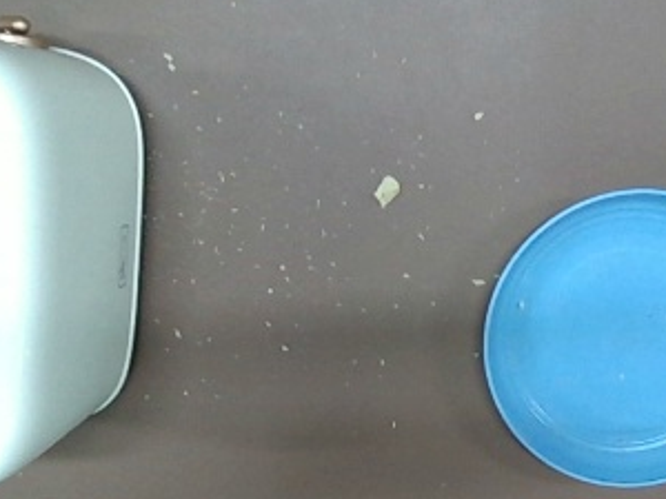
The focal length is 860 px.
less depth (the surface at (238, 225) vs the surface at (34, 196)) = The surface at (34, 196)
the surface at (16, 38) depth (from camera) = 52 cm
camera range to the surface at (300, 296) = 57 cm
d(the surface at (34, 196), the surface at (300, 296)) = 20 cm
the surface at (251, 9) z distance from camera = 55 cm
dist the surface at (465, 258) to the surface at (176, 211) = 19 cm
